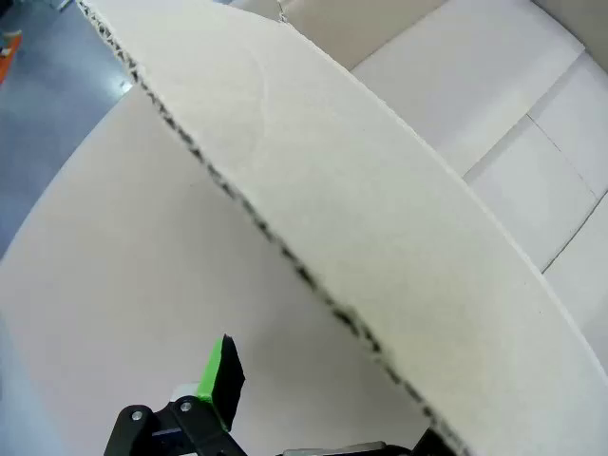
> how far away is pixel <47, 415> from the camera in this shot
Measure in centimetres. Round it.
~29 cm.
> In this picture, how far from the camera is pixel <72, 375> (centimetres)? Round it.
~29 cm.
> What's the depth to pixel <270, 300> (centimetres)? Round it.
~25 cm.
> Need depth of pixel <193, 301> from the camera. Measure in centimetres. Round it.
~27 cm.
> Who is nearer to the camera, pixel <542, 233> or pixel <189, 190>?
Pixel <542, 233>.
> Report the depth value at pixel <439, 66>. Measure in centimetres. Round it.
~24 cm.
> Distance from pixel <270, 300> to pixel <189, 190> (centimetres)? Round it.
~11 cm.
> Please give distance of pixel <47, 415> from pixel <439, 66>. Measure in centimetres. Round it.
~56 cm.
